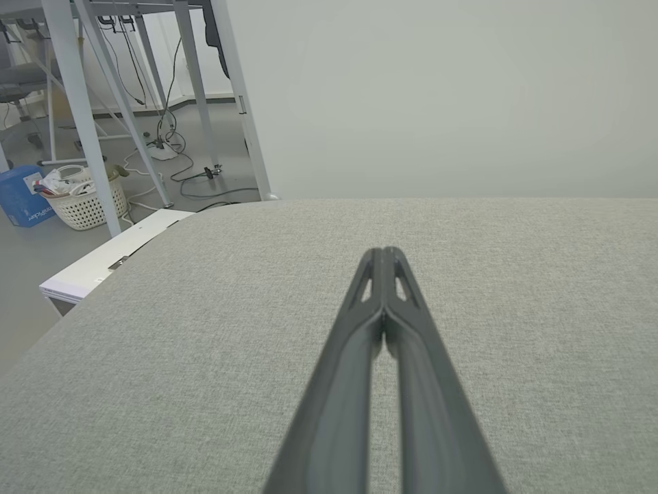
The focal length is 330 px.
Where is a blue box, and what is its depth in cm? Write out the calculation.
Location: (27, 208)
Edges: (11, 169), (33, 225)
Apparent span = √((33 - 11)² + (225 - 169)²) = 60 px
True span ≈ 22.4 cm
Distance = focal length × true span / apparent span = 330 × 22.4 / 60 = 123.2 cm
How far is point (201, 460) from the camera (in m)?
0.19
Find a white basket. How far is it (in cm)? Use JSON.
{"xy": [79, 208], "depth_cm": 116.7}
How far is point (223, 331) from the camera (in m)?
0.27
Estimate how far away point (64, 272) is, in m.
0.70
